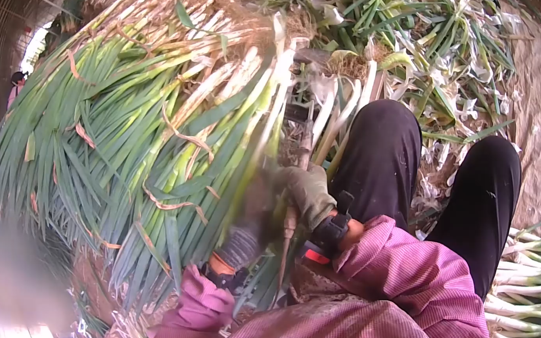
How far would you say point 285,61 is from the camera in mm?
533

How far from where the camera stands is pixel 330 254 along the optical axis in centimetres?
34.0

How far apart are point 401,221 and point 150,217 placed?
1.757 feet

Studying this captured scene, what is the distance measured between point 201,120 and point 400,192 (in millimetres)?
428

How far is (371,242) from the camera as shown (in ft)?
0.953

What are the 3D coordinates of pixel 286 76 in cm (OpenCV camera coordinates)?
(3.8, -22.1, 54.8)

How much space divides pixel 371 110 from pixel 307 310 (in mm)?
317

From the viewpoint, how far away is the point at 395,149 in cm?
34.2

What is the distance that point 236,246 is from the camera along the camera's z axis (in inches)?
16.01

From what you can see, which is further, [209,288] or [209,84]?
[209,84]

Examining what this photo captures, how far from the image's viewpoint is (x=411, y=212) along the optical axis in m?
0.699

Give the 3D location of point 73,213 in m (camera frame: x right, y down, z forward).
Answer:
(-0.581, 0.136, 0.528)

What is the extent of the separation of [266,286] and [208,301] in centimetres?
16.7

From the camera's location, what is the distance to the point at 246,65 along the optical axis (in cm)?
52.2

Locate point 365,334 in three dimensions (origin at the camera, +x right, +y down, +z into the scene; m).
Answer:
(0.101, 0.175, 0.194)

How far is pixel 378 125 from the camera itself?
0.347 meters

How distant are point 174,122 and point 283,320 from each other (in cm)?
47.8

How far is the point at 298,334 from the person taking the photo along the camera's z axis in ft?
0.773

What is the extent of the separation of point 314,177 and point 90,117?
0.618 m

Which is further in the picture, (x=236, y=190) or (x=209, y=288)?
(x=236, y=190)
